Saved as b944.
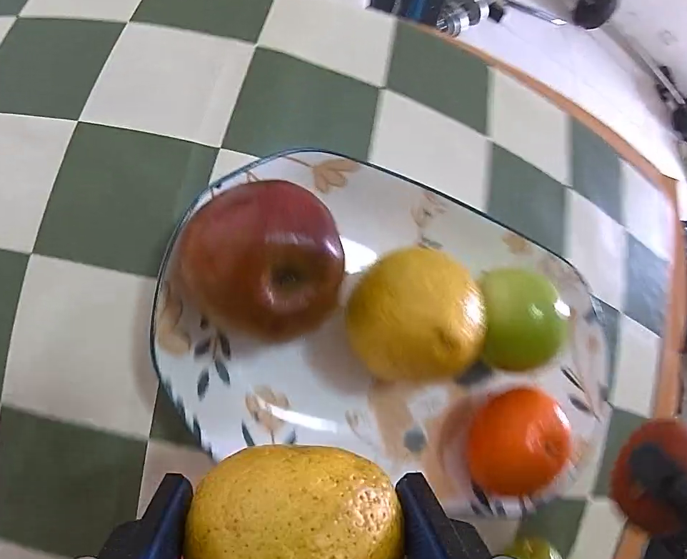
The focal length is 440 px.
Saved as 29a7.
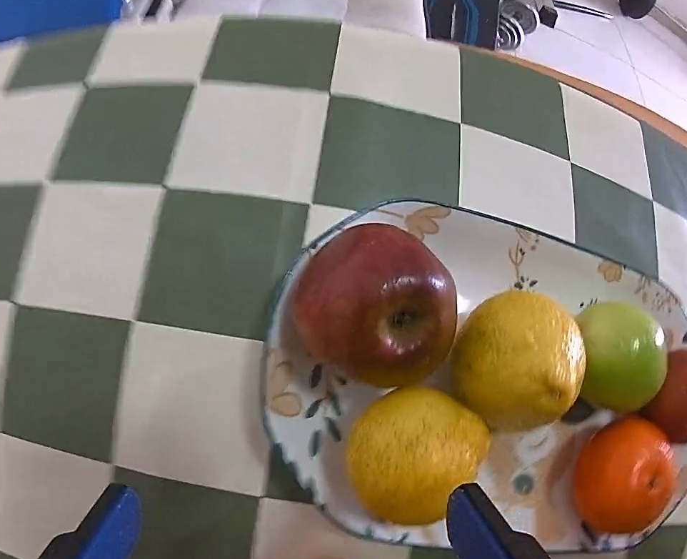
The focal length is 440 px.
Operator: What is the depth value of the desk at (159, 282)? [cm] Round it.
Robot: 21cm.
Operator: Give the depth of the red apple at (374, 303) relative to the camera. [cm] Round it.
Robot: 15cm.
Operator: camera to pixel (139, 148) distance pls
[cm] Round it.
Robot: 23cm.
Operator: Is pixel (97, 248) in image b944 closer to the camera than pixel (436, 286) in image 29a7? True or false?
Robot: False.
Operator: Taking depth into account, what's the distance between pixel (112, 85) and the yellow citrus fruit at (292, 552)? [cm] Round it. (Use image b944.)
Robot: 24cm.
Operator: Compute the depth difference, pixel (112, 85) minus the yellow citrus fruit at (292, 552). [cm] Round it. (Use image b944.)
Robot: 13cm.
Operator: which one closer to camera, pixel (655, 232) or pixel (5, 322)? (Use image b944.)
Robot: Pixel (5, 322).
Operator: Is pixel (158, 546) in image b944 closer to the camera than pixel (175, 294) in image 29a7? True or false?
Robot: True.
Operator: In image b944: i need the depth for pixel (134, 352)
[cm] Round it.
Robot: 19cm.
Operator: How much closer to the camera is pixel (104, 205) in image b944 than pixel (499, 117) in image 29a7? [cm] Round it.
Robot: 7cm.
